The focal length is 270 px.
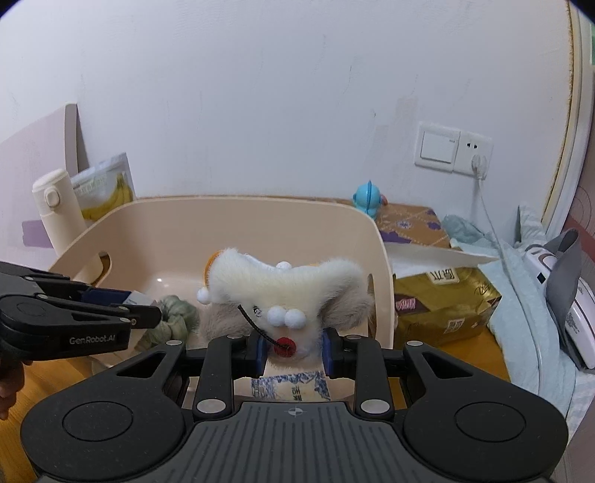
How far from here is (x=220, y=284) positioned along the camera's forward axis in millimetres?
136

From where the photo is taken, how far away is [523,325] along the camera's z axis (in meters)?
0.263

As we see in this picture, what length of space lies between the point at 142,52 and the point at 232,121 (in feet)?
0.878

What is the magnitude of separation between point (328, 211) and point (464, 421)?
23.8 centimetres

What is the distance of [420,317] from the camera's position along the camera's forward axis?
0.728ft

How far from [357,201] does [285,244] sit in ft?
0.721

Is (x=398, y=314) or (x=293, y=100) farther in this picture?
(x=293, y=100)

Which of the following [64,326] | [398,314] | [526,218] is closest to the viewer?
[64,326]

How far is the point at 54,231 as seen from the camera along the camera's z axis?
0.277 meters

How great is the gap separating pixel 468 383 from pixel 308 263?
24.9 cm

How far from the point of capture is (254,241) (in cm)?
30.3

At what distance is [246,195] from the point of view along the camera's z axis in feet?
1.896

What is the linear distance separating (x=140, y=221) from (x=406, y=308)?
30.9cm

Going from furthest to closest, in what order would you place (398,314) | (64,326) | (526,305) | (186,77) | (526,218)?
(526,218), (186,77), (526,305), (398,314), (64,326)

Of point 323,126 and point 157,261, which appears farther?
point 323,126

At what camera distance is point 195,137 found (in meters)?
0.507

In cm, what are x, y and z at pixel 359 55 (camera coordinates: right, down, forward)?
(11.5, -36.2, 37.7)

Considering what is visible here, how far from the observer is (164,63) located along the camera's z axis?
16.03 inches

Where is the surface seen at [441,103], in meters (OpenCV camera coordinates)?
(0.276, -0.296, 0.402)

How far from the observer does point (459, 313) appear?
227mm

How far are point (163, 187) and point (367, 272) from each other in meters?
0.534

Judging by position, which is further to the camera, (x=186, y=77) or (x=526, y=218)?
(x=526, y=218)

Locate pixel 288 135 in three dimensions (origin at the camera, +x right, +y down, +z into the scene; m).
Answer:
(-0.011, -0.239, 0.490)
